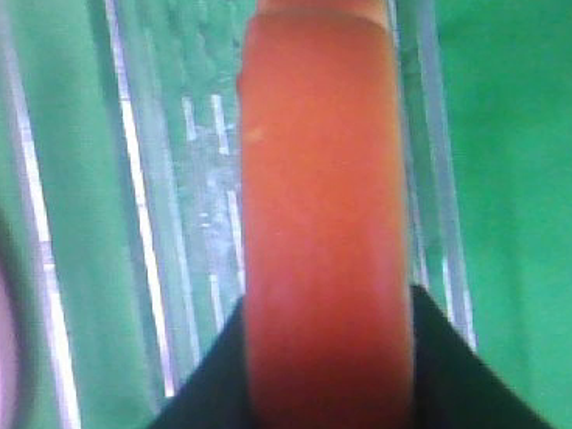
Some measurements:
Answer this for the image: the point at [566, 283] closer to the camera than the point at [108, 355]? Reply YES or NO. YES
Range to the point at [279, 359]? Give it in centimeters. 8.0 cm
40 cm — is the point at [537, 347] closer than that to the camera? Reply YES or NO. YES
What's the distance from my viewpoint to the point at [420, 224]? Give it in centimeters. 27.1 cm
